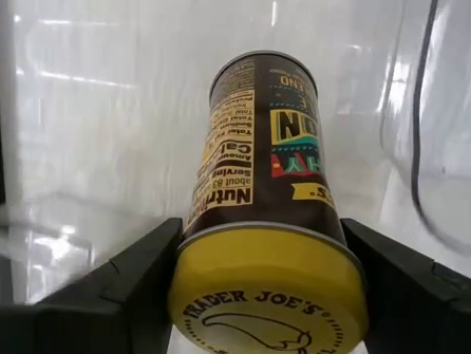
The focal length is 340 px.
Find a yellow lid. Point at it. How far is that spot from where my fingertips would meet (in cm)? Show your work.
Where the fingertips would meet: pixel (261, 233), depth ≈ 11.0 cm
Yellow lid: pixel (267, 301), depth ≈ 7.1 cm
Ahead = object depth - fingertip depth = 7.1 - 11.0 = -3.9 cm
Right of the fingertips ≈ -0.2 cm
Down from the fingertips ≈ 0.8 cm
Total distance = √(ahead² + right² + down²) = √((-3.9)² + (-0.2)² + 0.8²) = 4.0 cm
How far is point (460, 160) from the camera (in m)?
0.222
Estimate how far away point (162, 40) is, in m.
0.245
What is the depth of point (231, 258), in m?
0.070
